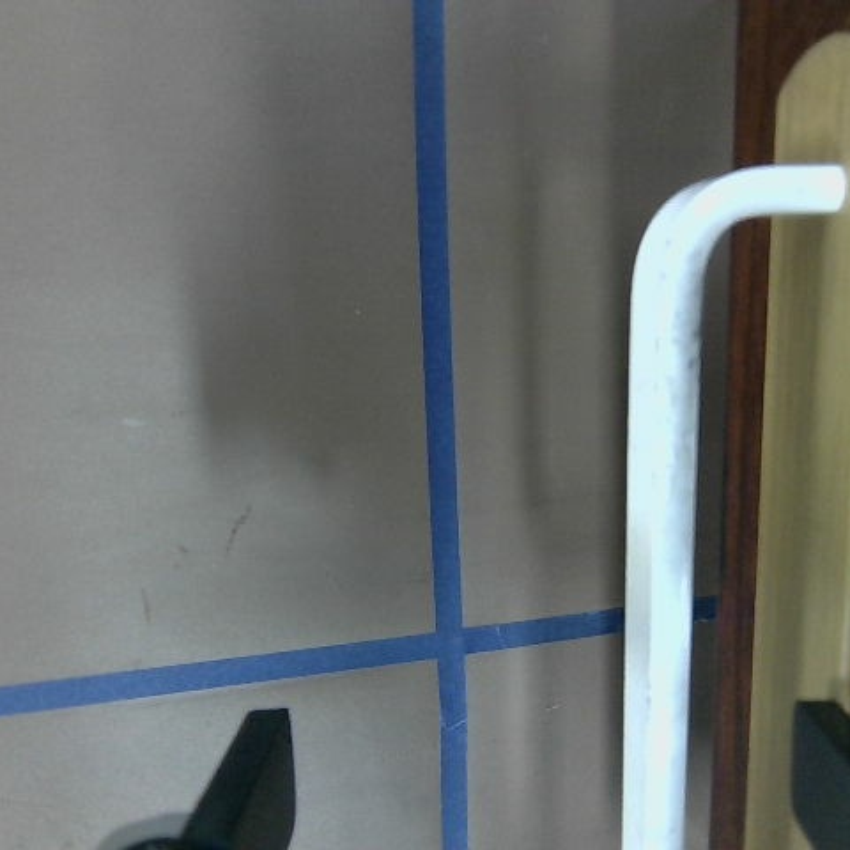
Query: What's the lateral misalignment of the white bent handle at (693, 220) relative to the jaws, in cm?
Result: To line the gripper up with the white bent handle at (693, 220), it needs to move 2.7 centimetres to the right.
